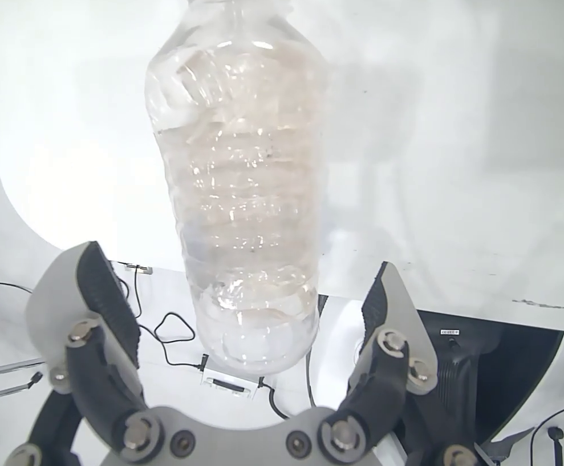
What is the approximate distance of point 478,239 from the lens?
15.9 cm

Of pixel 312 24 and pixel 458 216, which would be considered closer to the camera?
pixel 312 24

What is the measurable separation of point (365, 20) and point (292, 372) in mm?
1210

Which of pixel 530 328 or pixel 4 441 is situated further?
pixel 4 441

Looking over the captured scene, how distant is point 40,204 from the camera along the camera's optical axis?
0.162 m

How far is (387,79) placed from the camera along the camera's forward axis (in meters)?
0.128

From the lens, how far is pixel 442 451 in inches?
2.56

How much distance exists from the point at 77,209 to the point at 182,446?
17.0 centimetres

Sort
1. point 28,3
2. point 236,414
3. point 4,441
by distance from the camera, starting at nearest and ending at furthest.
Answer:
1. point 28,3
2. point 236,414
3. point 4,441

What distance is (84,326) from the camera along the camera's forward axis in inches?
2.84

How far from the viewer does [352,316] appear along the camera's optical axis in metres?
0.576

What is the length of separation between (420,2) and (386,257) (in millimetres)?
118

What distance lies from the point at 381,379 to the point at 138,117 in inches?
6.13

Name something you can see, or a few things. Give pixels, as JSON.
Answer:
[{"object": "clear plastic bottle", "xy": [236, 165]}]

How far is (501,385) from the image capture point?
63.5cm

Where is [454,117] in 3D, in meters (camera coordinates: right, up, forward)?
(0.077, 0.052, 0.133)

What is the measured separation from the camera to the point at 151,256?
174 millimetres

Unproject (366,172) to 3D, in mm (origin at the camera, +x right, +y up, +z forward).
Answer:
(42, 30, 146)
